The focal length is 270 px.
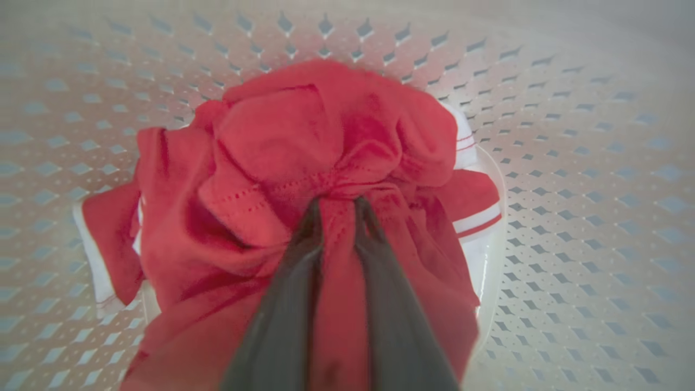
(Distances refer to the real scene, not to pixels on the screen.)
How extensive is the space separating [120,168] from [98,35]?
3.30 inches

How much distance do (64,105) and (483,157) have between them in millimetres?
225

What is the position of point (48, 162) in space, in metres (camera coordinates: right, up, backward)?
(-0.126, 0.011, -0.108)

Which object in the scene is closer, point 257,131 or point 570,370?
point 257,131

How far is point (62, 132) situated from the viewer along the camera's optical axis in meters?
0.11

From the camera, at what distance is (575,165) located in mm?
137

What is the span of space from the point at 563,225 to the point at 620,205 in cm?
3.5

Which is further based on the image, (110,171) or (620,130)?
(110,171)

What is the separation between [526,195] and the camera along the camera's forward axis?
0.18 meters

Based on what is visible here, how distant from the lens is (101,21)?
2.97 inches

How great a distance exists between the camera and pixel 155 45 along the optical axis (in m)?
0.09

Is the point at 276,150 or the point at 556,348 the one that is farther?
the point at 556,348

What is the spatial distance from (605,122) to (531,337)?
0.14m

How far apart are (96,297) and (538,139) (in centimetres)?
25.5

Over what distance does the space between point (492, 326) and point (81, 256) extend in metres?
0.27

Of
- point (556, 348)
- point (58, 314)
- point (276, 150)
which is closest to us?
point (276, 150)

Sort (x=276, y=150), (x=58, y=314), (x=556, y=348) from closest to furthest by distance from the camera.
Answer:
(x=276, y=150), (x=58, y=314), (x=556, y=348)

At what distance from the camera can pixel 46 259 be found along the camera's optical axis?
120 millimetres

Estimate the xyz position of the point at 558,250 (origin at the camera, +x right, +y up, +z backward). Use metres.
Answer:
(0.130, -0.038, -0.160)

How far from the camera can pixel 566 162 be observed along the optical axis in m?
0.14

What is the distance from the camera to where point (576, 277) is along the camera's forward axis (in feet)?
0.49

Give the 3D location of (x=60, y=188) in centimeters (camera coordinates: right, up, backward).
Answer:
(-13.1, 0.0, -11.8)

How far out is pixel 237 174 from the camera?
9.8 centimetres
